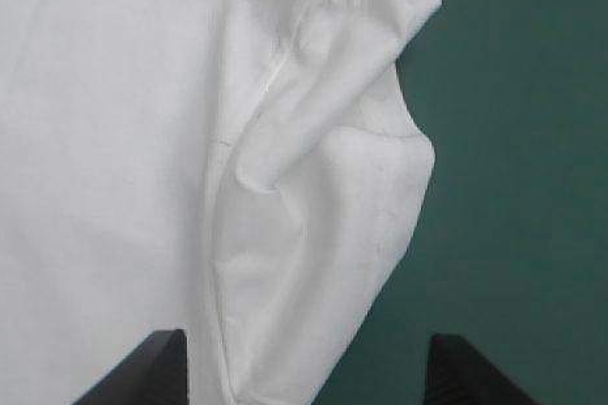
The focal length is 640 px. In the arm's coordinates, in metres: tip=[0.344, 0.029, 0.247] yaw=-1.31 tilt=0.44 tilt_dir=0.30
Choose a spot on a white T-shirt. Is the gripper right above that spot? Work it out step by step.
White T-shirt: pixel (148, 127)
Spot straight below the gripper: (306, 314)
Error right in the image ≈ -0.073 m
Error up in the image ≈ 0.083 m
Image right, in the arm's axes = (cos(yaw), sin(yaw)) = (cos(-1.31), sin(-1.31)) = (0.258, -0.966)
Image up, in the arm's axes = (-sin(yaw), cos(yaw)) = (0.966, 0.258)
Move = error right × image right + error up × image up = -0.073 × (0.258, -0.966) + 0.083 × (0.966, 0.258) = (0.061, 0.092) m
Goal = tip + move = (0.344, 0.029) + (0.061, 0.092) = (0.405, 0.121) m
Distance to move = √(0.061² + 0.092²) = 0.110 m
Lined up (within 0.02 m)? 0.110 ≥ 0.02, so no
